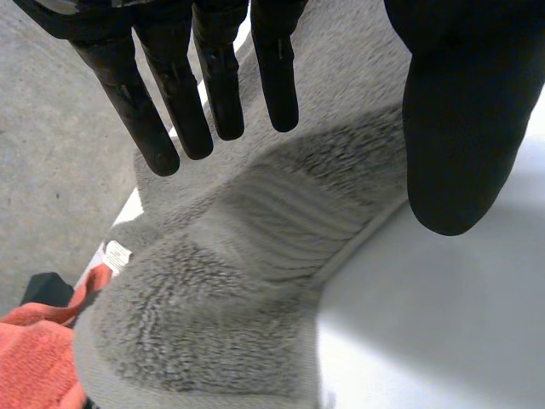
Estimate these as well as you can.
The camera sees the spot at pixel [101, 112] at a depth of 59.0cm.
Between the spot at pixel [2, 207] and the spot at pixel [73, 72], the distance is 24.9cm.
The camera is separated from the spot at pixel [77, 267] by 58.6cm.
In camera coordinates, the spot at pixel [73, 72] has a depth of 56.3cm.
